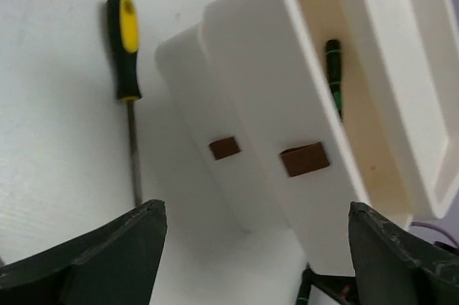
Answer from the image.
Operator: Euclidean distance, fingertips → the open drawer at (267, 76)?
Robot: 6.2 in
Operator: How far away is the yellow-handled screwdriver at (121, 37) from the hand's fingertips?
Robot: 12.1 in
